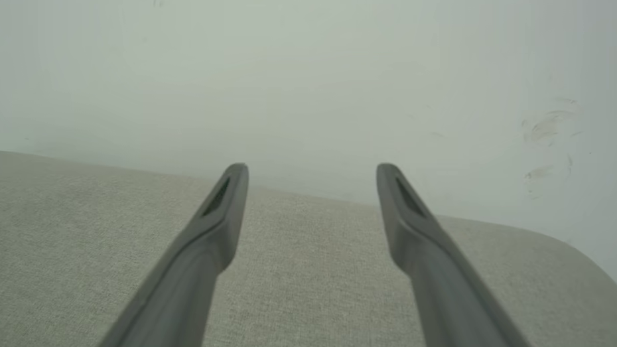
**How far apart, point to point, are pixel <570, 228> and pixel <586, 130>? Give it in centimeters. Leave out the unit.**
20.6

**From the camera, how far is pixel <354, 171>? Give it in centimeters. Leave out the unit.**
65.4

**Distance of pixel <586, 130> from the lens? Give it in centimeters. Leave out the unit.**
56.6

**Pixel <331, 330> nearer to the lens than pixel <552, 146>?**
yes

